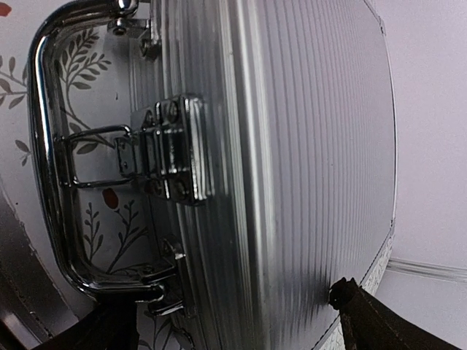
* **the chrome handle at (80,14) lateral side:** Left
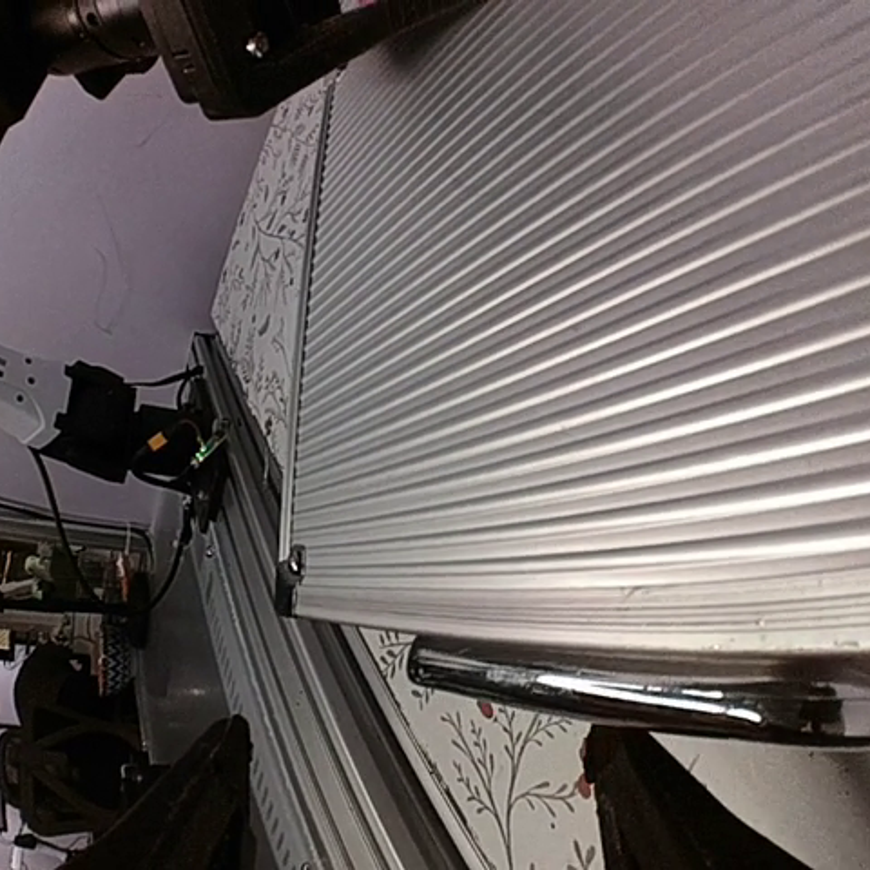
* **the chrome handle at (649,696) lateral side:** Right
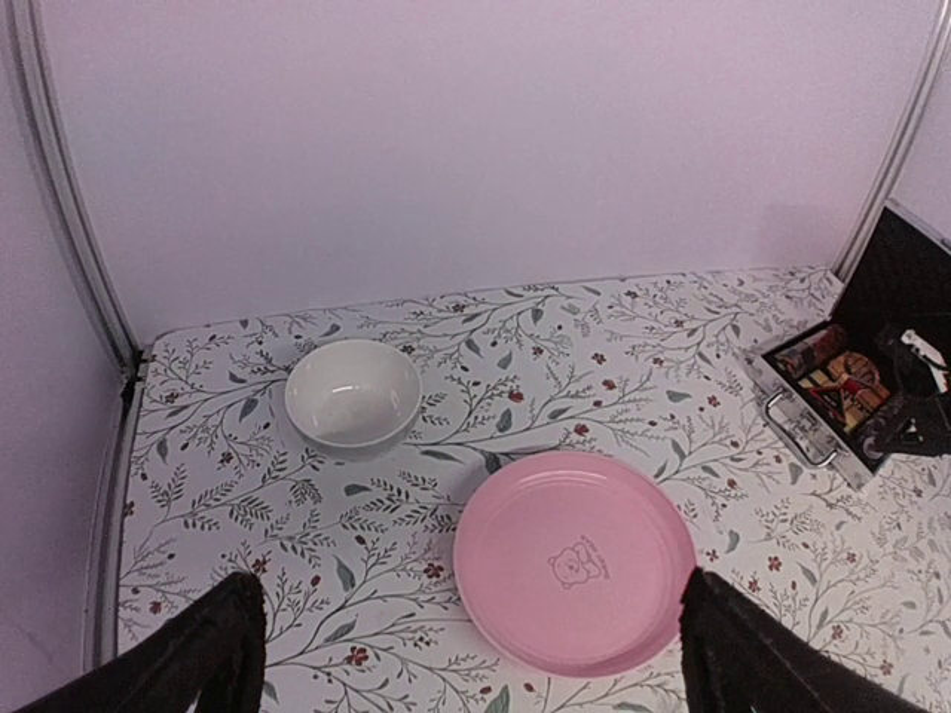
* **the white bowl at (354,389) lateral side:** Left
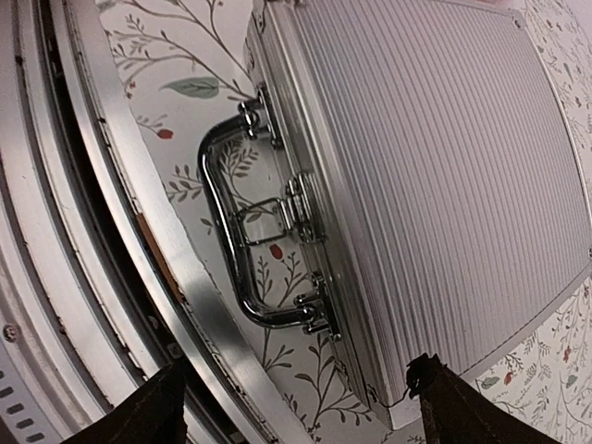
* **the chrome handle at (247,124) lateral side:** Left
